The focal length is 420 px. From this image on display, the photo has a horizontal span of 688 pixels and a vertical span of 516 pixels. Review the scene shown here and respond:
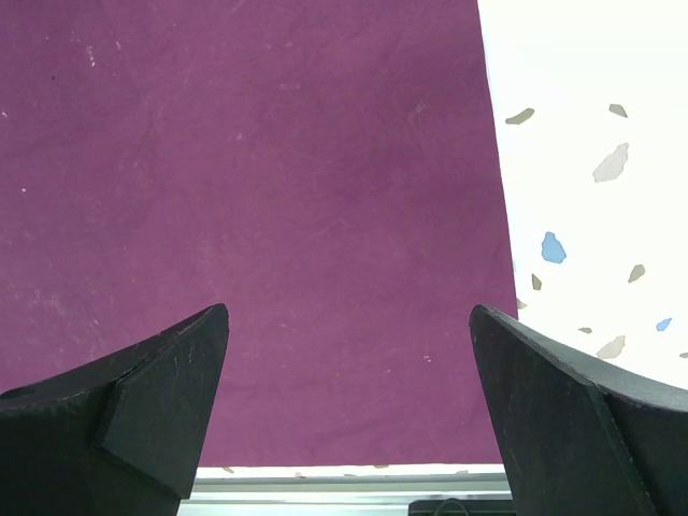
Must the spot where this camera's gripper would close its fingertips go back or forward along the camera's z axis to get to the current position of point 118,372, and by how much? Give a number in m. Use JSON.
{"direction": "back", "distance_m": 0.063}

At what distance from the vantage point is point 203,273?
29.1cm

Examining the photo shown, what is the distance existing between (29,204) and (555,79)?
33.6 cm

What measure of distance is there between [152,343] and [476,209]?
186 mm

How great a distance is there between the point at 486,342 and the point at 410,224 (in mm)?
125

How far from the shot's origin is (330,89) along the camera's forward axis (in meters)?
0.222

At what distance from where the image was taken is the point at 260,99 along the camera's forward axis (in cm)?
23.0

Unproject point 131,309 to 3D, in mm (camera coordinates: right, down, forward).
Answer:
(-167, 34, 318)

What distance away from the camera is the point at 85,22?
22.7 centimetres

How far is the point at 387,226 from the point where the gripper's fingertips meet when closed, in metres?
0.112

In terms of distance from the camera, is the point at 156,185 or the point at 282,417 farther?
the point at 282,417

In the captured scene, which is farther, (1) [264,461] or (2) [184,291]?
(1) [264,461]

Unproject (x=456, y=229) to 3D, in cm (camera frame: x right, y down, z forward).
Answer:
(6.0, -2.0, 24.5)

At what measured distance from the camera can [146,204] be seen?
273 mm

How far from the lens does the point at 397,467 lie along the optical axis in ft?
1.150

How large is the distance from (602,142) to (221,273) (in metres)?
0.238

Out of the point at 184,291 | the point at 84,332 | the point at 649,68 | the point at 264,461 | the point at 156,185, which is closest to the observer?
the point at 649,68

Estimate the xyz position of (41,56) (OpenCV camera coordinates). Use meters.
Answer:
(-0.178, -0.119, 0.239)

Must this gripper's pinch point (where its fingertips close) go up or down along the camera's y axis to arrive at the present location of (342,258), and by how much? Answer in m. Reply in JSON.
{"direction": "up", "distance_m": 0.022}

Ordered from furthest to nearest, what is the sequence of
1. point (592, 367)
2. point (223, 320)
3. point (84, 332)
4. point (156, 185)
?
1. point (84, 332)
2. point (156, 185)
3. point (223, 320)
4. point (592, 367)

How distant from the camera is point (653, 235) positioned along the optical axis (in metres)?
0.228

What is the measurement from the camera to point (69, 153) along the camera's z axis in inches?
10.45

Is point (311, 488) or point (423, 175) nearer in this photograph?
point (423, 175)

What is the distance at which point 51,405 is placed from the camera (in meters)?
0.063

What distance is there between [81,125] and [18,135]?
48 mm

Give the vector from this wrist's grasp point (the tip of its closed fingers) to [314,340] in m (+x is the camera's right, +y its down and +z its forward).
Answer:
(-0.026, 0.036, 0.150)

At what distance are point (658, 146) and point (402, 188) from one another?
0.423ft
